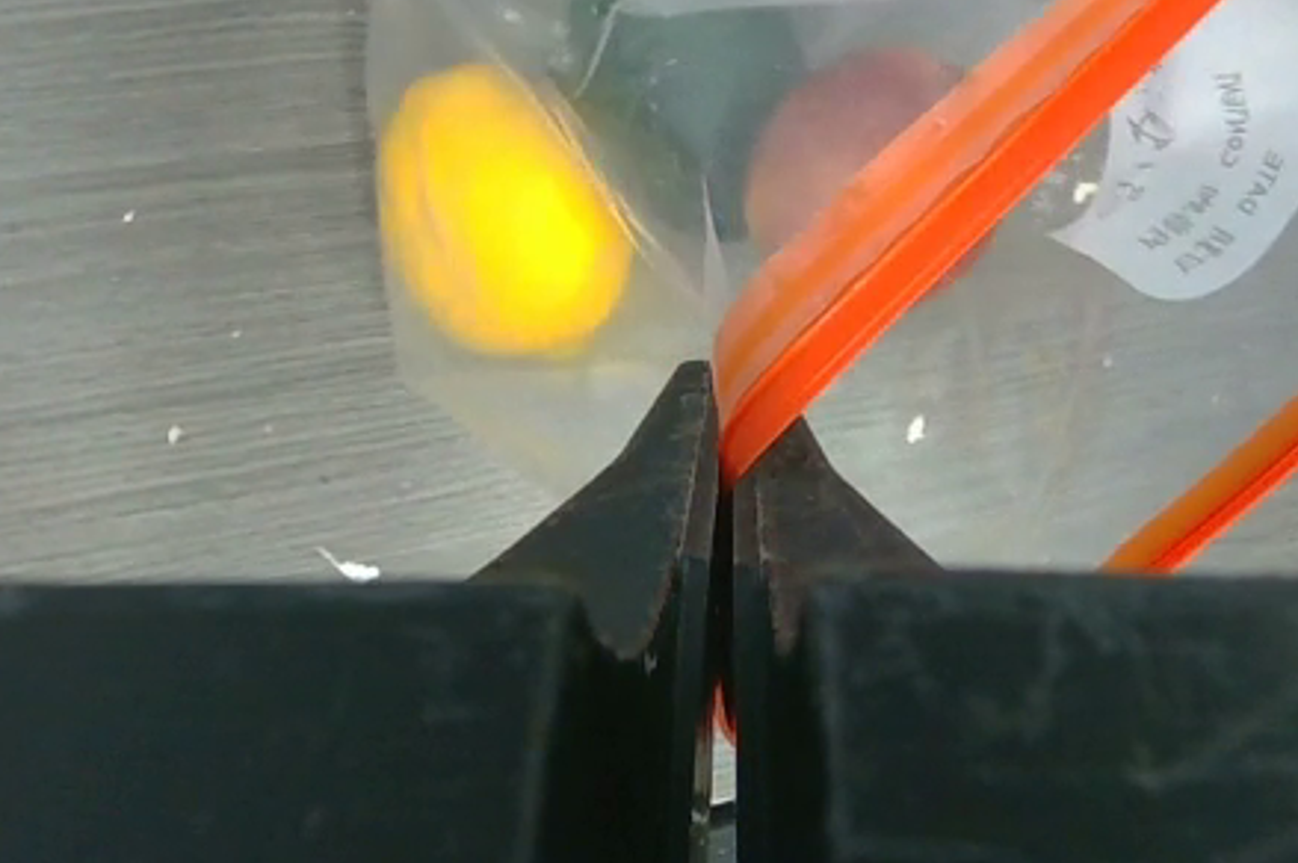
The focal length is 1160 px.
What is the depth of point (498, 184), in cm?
31.9
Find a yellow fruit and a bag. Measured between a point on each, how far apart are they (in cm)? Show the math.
Yellow fruit: pixel (504, 232), depth ≈ 31.8 cm
Bag: pixel (962, 128), depth ≈ 11.4 cm
Gap across the image ≈ 8.6 cm
Depth gap = 31.8 − 11.4 = 20.4 cm
Straight-line distance = √(gap across the image² + depth gap²) = √(8.6² + 20.4²) = 22.1 cm
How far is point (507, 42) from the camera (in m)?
0.351
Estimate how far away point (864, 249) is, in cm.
11.1
